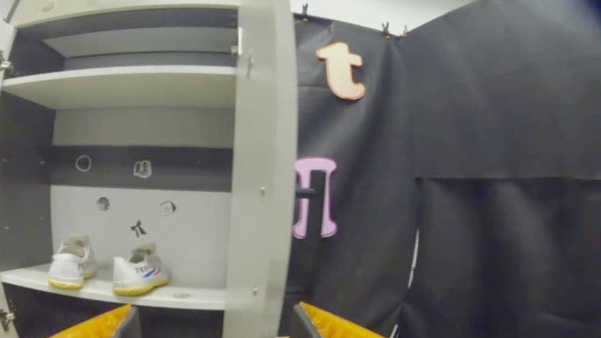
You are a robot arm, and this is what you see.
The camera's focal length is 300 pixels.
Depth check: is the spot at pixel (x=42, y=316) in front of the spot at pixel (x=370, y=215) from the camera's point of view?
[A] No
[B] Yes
B
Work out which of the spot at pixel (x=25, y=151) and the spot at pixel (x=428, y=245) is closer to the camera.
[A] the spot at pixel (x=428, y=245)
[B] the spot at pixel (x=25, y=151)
B
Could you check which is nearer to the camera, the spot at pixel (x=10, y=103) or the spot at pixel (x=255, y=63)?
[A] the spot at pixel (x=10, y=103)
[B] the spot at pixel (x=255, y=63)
B
